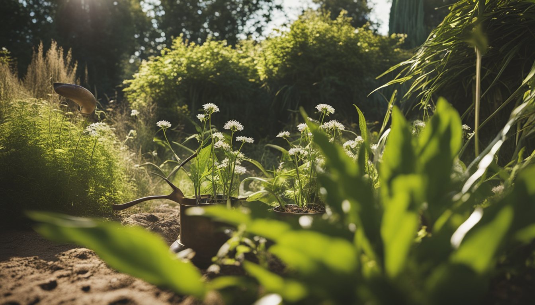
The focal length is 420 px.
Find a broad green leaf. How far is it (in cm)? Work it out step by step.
Location: (123, 250)
Opposite edges: (30, 211), (204, 283)
Size in pixels = √((204 - 30)² + (283 - 211)²) = 188 px
True size ≈ 21.9 cm
Distance from the camera = focal length × true size / size in pixels = 420 × 21.9 / 188 = 48.9 cm
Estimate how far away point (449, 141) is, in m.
0.628
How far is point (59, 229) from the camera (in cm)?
47.6
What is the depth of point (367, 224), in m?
0.576
